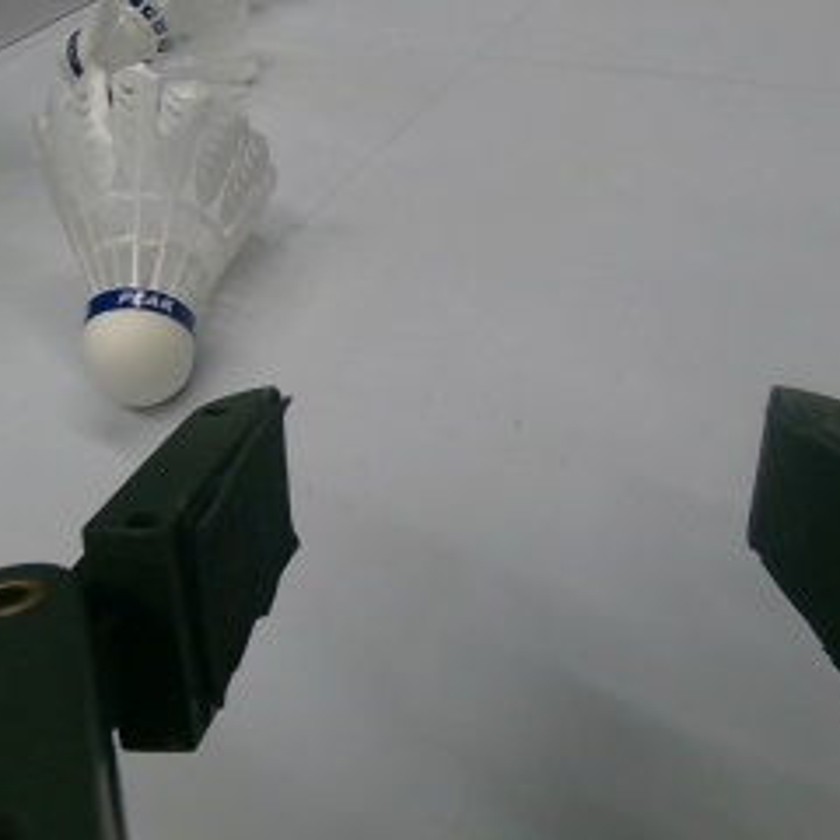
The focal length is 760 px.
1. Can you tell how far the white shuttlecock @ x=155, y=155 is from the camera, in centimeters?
approx. 18.6 cm
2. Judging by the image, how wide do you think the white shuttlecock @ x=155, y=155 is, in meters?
approx. 0.048 m
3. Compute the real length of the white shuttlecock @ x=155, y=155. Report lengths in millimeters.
approx. 70 mm
